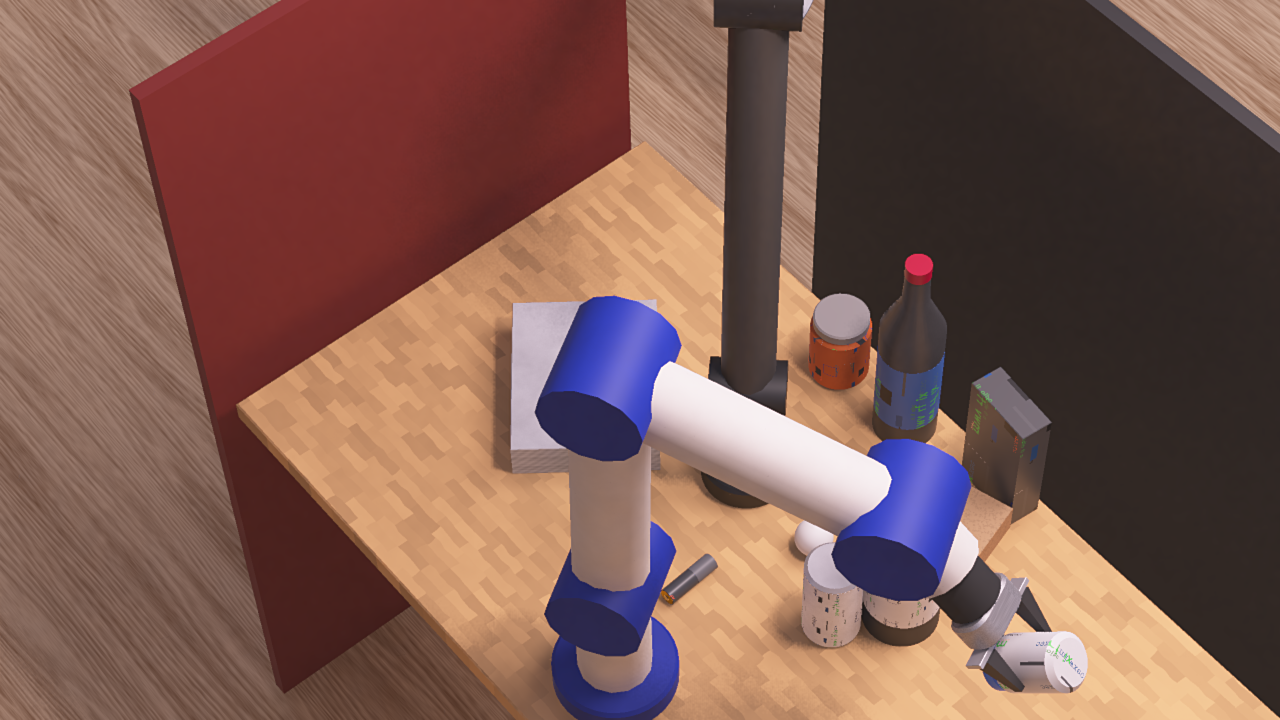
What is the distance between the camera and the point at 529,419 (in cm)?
332.9

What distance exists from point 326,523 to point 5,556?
0.625 meters

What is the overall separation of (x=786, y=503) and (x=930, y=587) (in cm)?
16.0

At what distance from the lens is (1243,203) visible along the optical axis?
3.225m

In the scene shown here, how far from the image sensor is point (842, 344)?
333.1 centimetres

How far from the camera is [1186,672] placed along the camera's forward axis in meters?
3.172

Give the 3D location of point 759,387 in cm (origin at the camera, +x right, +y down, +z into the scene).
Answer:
(13.2, 3.0, 316.9)

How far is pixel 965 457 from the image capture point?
330.6cm

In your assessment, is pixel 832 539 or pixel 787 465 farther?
pixel 832 539

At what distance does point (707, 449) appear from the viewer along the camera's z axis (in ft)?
8.880

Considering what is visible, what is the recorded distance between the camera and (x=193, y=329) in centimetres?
334.2

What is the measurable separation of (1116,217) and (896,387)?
1.299 feet

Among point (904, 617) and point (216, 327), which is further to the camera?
point (216, 327)

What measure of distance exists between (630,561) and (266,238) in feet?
2.195

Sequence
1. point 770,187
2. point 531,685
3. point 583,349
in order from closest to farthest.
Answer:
1. point 583,349
2. point 770,187
3. point 531,685

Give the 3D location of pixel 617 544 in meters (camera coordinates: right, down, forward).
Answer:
(-0.023, 0.185, 2.890)

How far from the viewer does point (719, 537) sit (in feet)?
10.789
